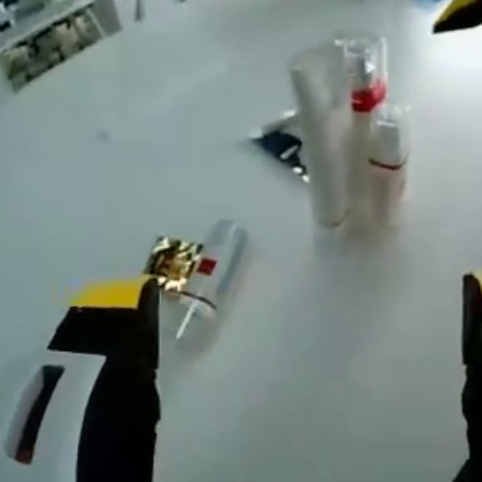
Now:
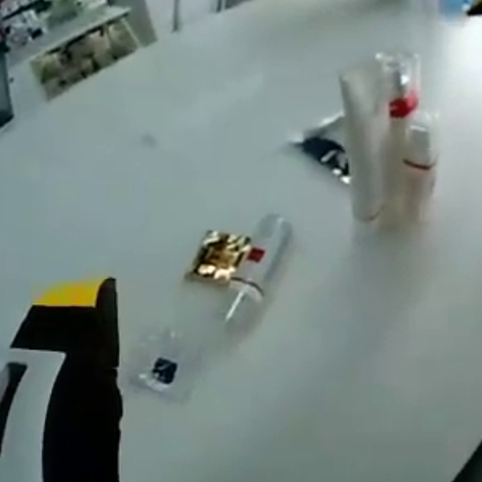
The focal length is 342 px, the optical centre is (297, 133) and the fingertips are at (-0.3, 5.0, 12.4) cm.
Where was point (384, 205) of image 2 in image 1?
[349, 209]
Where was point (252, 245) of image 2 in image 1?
[203, 255]
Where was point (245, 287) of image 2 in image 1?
[195, 303]
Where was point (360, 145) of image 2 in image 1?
[318, 142]
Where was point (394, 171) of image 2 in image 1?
[358, 171]
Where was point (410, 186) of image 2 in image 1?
[377, 187]
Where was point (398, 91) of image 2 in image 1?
[363, 80]
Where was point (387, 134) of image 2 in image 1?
[350, 130]
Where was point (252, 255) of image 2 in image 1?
[202, 267]
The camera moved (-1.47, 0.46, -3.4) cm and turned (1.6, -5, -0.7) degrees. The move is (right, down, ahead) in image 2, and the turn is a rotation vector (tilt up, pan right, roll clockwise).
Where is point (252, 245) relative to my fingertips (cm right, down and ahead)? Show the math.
Match in image 1: (203, 255)
Lens distortion: too large to triangulate
Depth ≈ 31.4 cm
Right of the camera ≈ -4.4 cm
Down from the camera ≈ 10.7 cm
Offset = (right, down, depth) - fingertips = (-4.4, 10.7, 31.4) - (-0.3, 5.0, 12.4) = (-4.1, 5.7, 19.0) cm
If I closed now, would that point be between the fingertips? no
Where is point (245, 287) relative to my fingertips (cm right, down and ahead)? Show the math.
Match in image 1: (195, 303)
Lens distortion: too large to triangulate
Depth ≈ 27.7 cm
Right of the camera ≈ -4.6 cm
Down from the camera ≈ 13.5 cm
Offset = (right, down, depth) - fingertips = (-4.6, 13.5, 27.7) - (-0.3, 5.0, 12.4) = (-4.3, 8.5, 15.3) cm
If I closed now, would that point be between the fingertips? no
